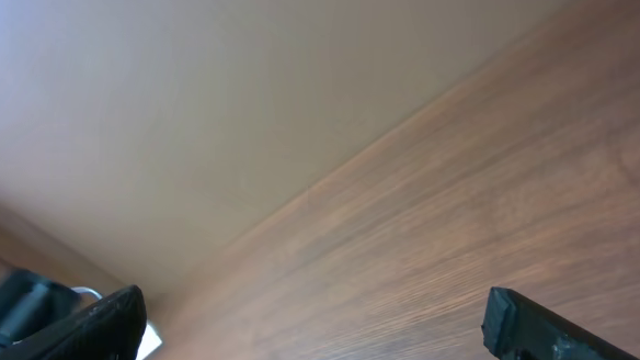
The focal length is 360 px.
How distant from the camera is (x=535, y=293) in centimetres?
24.7

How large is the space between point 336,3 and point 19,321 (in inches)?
20.63

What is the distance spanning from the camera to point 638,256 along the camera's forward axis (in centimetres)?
21.6

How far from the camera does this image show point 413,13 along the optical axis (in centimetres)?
51.5

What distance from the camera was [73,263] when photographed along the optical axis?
3.163 feet

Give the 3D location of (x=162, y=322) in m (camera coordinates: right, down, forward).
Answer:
(-0.369, 0.334, 0.837)

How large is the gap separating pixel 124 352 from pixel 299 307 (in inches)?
15.26

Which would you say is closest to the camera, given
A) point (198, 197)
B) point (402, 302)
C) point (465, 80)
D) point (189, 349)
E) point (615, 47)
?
point (402, 302)

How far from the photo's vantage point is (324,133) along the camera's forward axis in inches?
25.71

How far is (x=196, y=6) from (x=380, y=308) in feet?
1.701

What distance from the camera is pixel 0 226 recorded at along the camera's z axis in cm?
90.0

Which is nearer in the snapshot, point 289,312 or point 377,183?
point 289,312

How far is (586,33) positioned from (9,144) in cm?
107.6

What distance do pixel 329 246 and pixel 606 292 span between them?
335 mm

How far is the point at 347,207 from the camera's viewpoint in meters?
0.544

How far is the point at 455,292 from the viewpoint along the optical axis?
296 mm

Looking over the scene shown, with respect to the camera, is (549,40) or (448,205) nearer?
(448,205)

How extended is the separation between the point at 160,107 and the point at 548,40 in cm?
64.1

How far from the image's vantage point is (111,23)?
593 mm

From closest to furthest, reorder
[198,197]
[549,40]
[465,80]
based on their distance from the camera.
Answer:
[549,40]
[465,80]
[198,197]

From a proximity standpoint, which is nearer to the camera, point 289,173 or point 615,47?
point 615,47

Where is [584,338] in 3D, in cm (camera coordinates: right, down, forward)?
(5.0, 3.0, 6.7)

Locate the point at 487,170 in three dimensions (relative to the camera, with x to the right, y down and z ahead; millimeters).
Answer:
(175, -10, 370)
